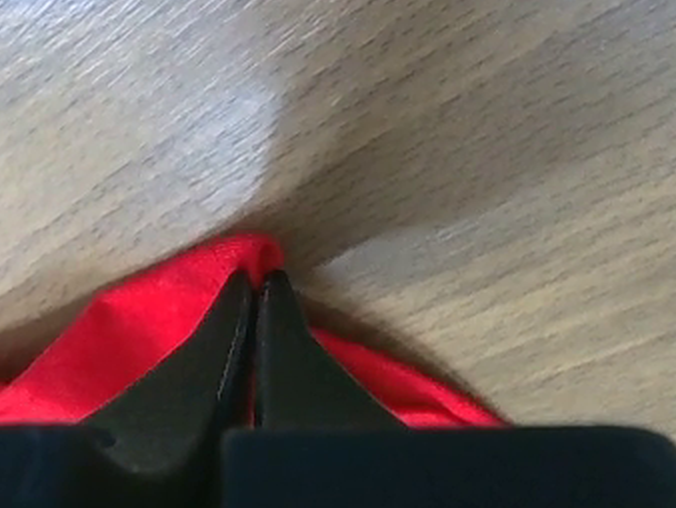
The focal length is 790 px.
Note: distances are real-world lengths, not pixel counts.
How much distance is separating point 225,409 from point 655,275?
0.289 feet

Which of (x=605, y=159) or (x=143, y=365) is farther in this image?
(x=143, y=365)

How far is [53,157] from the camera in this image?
14.0cm

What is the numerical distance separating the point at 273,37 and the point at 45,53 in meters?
0.039

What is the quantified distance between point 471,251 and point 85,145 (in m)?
0.072

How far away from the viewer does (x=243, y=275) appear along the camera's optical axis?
142mm

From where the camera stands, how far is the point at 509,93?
4.67 inches

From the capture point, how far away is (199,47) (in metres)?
0.120

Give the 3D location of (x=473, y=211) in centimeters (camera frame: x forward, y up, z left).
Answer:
(13.6, 0.8, -2.3)

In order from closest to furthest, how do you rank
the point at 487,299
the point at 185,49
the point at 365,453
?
1. the point at 365,453
2. the point at 185,49
3. the point at 487,299

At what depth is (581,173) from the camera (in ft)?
0.420

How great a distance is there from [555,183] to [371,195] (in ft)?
0.100

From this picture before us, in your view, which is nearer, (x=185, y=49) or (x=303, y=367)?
(x=303, y=367)

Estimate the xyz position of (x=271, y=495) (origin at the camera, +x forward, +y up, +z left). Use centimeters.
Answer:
(3.3, -1.0, 0.3)

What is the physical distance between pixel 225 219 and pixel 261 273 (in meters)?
0.012

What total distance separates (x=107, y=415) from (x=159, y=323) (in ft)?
0.252

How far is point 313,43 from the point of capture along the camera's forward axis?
0.117m

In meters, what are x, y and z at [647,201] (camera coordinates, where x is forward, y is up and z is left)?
(0.130, 0.009, -0.050)

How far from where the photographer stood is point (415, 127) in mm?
126

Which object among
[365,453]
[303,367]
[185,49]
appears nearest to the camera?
[365,453]

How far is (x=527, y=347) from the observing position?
0.160 metres

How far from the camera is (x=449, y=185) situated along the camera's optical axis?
0.437 ft

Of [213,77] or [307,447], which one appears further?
[213,77]
